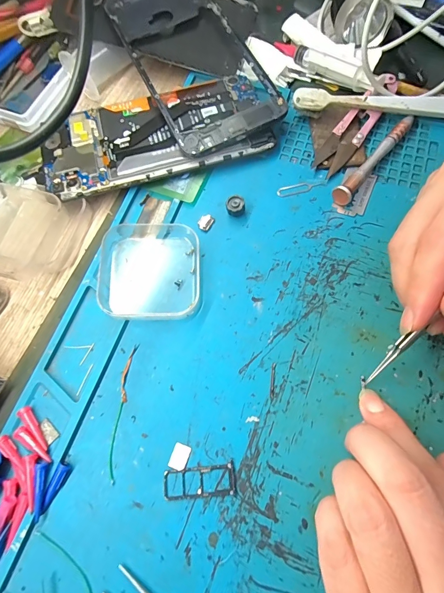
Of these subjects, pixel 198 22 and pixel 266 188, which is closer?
pixel 266 188

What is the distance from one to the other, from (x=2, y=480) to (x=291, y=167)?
0.892 feet

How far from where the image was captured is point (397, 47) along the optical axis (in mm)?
266

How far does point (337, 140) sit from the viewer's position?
24.1cm

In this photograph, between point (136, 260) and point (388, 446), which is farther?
point (136, 260)

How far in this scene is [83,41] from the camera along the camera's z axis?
0.410 ft

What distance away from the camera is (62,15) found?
0.878 feet

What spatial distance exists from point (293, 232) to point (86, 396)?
17.1cm

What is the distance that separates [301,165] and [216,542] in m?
0.247

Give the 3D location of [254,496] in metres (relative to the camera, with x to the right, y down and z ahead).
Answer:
(0.017, 0.107, 0.173)

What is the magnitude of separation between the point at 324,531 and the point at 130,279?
0.171 metres

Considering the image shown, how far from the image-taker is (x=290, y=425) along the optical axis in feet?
0.603

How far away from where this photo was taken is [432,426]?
0.178 metres

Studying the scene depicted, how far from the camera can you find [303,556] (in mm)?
162

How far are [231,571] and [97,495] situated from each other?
0.261 feet

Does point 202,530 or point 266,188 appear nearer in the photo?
point 202,530

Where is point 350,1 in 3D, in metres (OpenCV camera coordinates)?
(0.101, -0.232, 0.254)

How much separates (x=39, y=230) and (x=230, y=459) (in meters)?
0.209

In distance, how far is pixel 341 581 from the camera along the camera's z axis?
0.409 feet

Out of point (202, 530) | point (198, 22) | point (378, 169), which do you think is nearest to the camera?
point (202, 530)

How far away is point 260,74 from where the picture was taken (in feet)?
0.814

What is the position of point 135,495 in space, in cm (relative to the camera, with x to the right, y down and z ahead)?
(-4.7, 10.8, 17.6)

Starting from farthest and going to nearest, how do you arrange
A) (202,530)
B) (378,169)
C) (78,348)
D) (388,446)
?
1. (378,169)
2. (78,348)
3. (202,530)
4. (388,446)
